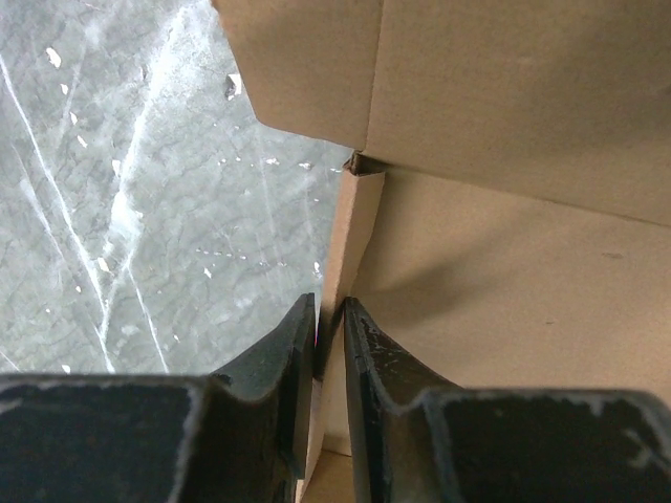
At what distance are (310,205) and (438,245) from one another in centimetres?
5.0

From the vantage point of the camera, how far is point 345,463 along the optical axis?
0.170 m

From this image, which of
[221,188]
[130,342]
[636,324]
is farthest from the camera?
[130,342]

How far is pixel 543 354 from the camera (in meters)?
0.140

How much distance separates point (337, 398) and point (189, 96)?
0.424ft

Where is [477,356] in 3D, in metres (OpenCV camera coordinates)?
(0.052, 0.037, 0.147)

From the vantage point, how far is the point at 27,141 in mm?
164

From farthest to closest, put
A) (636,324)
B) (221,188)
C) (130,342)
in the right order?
(130,342) > (221,188) > (636,324)

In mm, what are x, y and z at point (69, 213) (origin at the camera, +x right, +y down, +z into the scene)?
(-112, -17, 173)

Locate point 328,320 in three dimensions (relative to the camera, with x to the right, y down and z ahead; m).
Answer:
(-0.002, 0.020, 0.126)

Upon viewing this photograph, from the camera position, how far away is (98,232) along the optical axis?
0.174m

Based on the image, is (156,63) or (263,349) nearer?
(263,349)

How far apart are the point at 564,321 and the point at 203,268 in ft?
0.447

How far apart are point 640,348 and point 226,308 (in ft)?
0.497

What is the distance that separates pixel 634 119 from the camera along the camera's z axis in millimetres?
76

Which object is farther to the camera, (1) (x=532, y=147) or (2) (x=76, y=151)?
(2) (x=76, y=151)

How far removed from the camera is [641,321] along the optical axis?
0.126 meters

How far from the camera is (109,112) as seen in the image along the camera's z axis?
15.5cm

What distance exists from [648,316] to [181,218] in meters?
0.167

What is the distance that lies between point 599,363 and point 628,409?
0.127 m

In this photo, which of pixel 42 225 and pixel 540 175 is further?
pixel 42 225

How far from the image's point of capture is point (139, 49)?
0.145 metres

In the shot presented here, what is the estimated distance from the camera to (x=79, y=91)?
0.504ft
